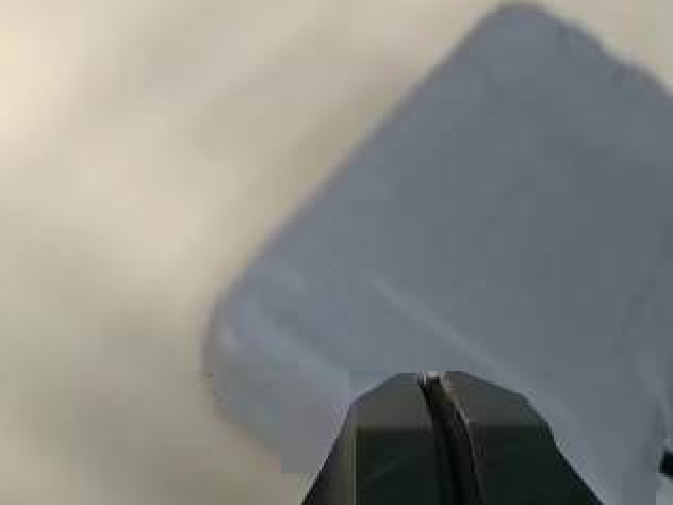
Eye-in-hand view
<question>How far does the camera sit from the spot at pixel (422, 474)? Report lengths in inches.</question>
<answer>Its depth is about 3 inches.</answer>
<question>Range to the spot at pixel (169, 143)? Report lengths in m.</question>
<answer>It's about 0.26 meters away.</answer>
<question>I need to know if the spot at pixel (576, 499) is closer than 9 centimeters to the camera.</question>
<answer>Yes.</answer>
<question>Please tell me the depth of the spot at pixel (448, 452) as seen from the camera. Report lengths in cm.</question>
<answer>7 centimeters.</answer>
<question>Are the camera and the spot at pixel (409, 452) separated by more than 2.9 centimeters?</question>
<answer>Yes.</answer>
